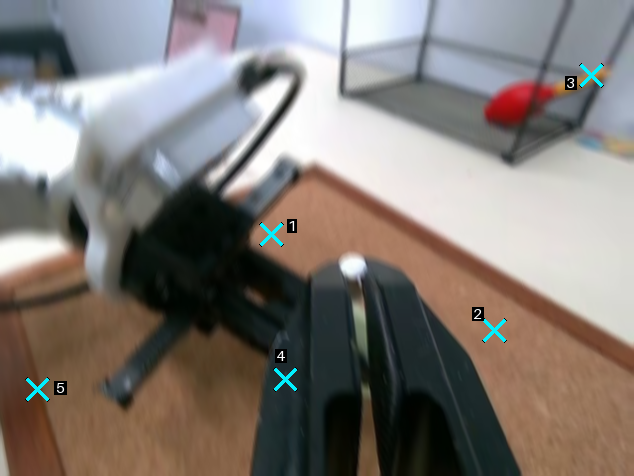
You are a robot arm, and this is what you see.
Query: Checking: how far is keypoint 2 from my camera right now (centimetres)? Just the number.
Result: 23.9
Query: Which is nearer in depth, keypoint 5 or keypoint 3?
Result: keypoint 5
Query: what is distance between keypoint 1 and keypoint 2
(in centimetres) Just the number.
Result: 17.2
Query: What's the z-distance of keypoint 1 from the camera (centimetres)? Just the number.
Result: 31.0
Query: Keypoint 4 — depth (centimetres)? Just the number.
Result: 6.2
